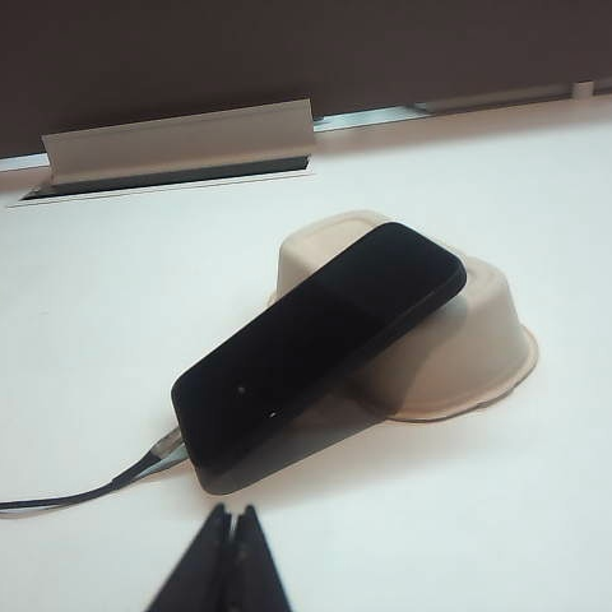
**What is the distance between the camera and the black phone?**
About 294 millimeters.

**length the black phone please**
About 162 millimeters.

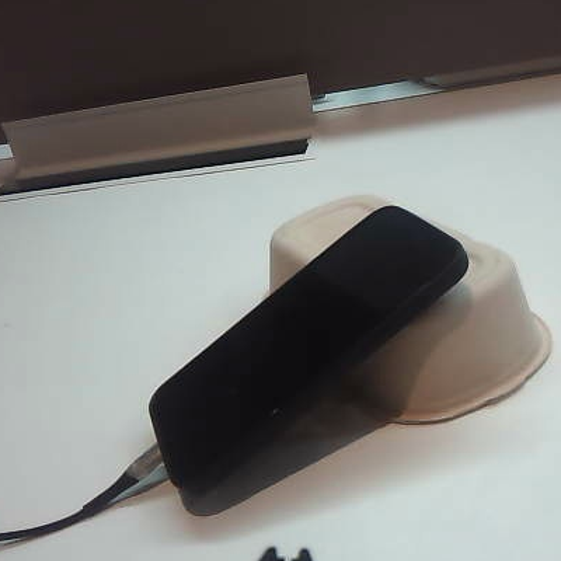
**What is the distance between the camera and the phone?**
About 286 millimeters.

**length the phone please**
About 163 millimeters.

